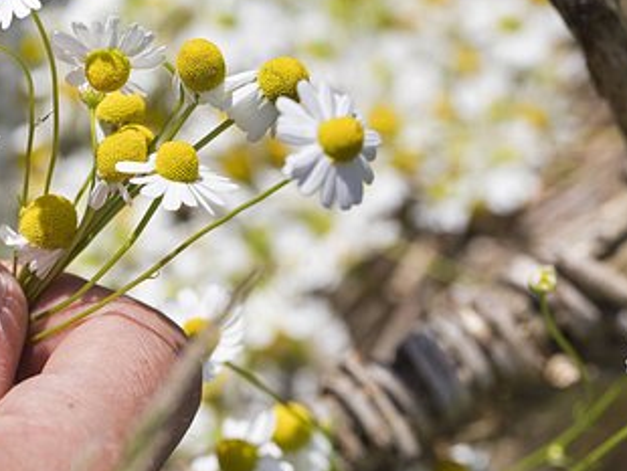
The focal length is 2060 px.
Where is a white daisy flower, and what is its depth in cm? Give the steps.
Position in the image: (326, 144)
Endpoints: (302, 81), (352, 205)
Size in pixels = √((352 − 302)² + (205 − 81)²) = 134 px
Real size ≈ 2.3 cm
Depth = focal length × real size ÷ size in pixels = 2060 × 2.3 ÷ 134 = 35.4 cm
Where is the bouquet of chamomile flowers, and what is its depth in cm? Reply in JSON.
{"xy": [132, 134], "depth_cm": 36.5}
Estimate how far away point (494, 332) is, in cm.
47.2
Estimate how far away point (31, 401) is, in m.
0.36
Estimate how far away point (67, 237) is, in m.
0.37
